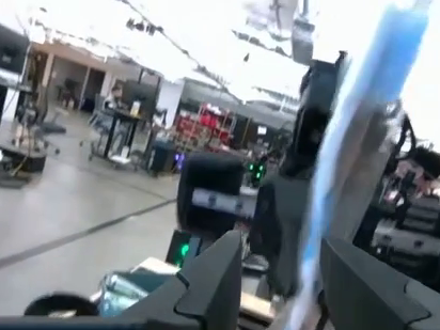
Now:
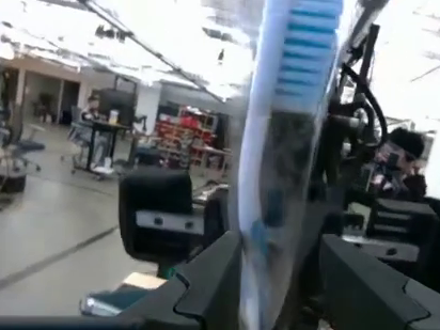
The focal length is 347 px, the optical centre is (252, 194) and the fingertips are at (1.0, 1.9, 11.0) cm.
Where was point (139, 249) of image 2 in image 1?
[191, 223]
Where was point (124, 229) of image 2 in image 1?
[181, 204]
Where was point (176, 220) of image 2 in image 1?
[228, 201]
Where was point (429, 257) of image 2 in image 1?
out of view
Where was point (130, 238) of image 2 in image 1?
[185, 213]
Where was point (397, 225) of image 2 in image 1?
[426, 221]
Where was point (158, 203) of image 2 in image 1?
[212, 184]
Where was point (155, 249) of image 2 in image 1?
[204, 225]
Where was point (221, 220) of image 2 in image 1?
[273, 204]
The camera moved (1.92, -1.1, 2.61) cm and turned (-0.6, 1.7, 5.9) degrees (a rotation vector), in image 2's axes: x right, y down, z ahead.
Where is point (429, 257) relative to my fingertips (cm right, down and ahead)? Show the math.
Same point in image 1: out of view, so can't triangulate
Depth by eye ~ 20.1 cm
Right of the camera ~ 10.4 cm
Down from the camera ~ 3.7 cm
Offset = (right, down, depth) - fingertips = (10.4, 3.7, 20.1) - (1.0, 1.9, 11.0) = (9.4, 1.8, 9.1) cm
If I closed now, would that point be between the fingertips? no
